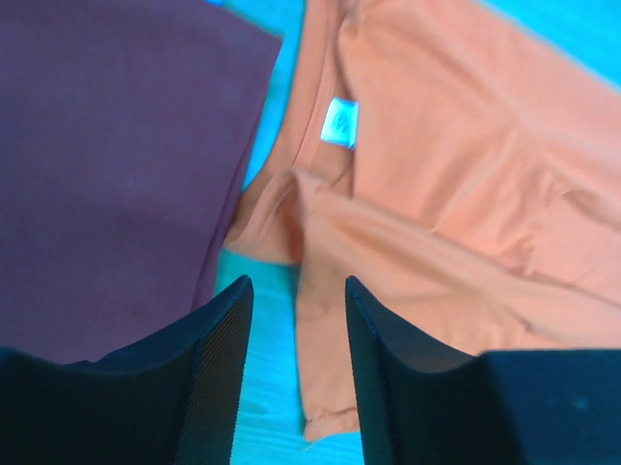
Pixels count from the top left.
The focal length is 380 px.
Could you check which is nearer to the camera, point (466,125) or point (59,49)? point (59,49)
Give the depth of point (298,418) relative to the camera. 10.8 inches
Figure out whether point (361,333) or point (276,422) is nearer the camera. point (361,333)
Identify the one closer to the camera: point (231,400) or point (240,134). point (231,400)
